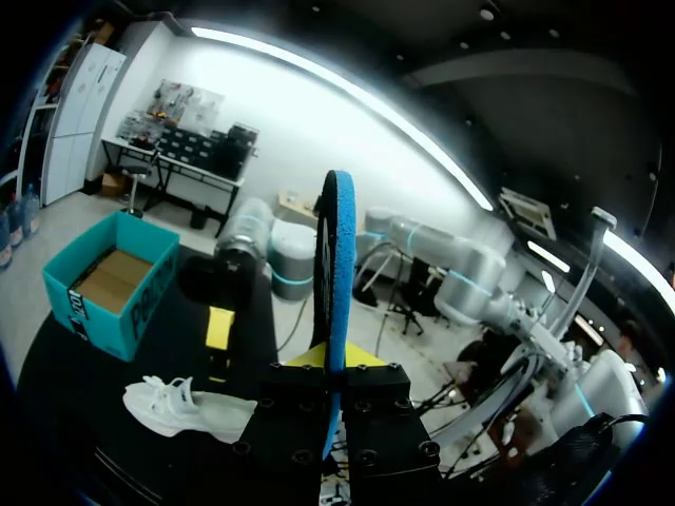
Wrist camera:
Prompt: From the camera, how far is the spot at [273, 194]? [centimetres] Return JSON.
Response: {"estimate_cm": 291.1}

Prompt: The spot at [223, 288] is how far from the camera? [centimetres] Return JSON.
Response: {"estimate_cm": 26.3}

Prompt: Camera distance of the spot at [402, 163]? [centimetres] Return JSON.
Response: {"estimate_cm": 323.9}

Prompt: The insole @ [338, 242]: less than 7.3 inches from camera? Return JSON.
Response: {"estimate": true}

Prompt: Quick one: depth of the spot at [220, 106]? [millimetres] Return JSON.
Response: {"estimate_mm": 2138}

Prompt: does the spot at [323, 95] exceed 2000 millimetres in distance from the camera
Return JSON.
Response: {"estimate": true}

